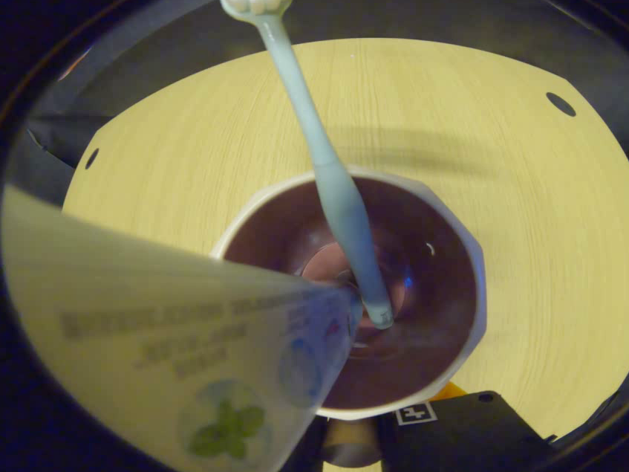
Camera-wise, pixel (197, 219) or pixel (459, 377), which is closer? pixel (459, 377)
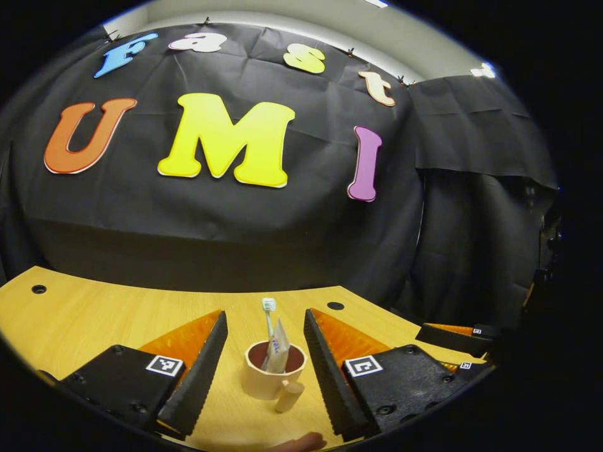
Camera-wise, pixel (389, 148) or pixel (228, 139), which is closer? pixel (228, 139)
